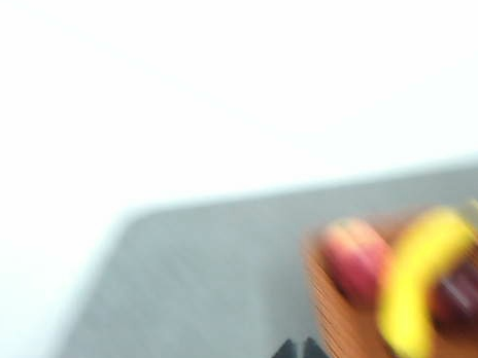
* **distance camera to the red apple at pixel x=357, y=254 (mm):** 494
* **width across the red apple at pixel x=357, y=254 (mm):** 65
